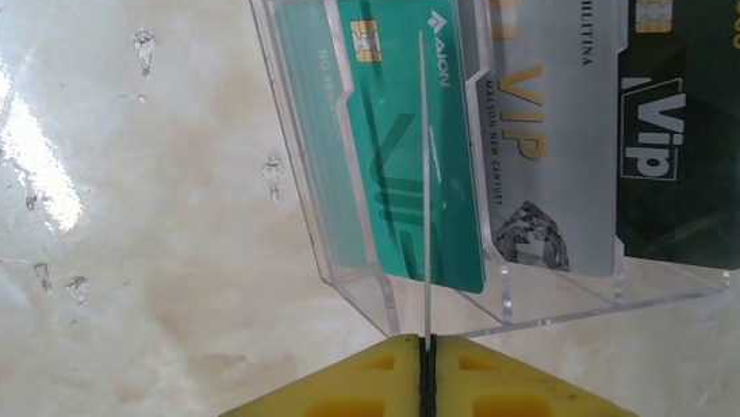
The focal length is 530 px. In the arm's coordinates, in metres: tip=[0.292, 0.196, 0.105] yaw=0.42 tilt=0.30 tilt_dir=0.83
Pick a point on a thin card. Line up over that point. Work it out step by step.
Thin card: pixel (424, 184)
Spot straight below the gripper: (361, 203)
Error right in the picture ≈ 0.015 m
Error up in the picture ≈ 0.010 m
Picture right, in the arm's axes = (cos(yaw), sin(yaw)) = (cos(0.42), sin(0.42)) = (0.913, 0.408)
Picture up, in the arm's axes = (-sin(yaw), cos(yaw)) = (-0.408, 0.913)
Move = error right · picture right + error up · picture up = 0.015 · (0.913, 0.408) + 0.010 · (-0.408, 0.913) = (0.010, 0.015) m
Goal = tip + move = (0.292, 0.196) + (0.010, 0.015) = (0.302, 0.211) m
Length of the move = √(0.010² + 0.015²) = 0.018 m
Lined up before moving (within 0.02 m)? 0.018 < 0.02, so yes
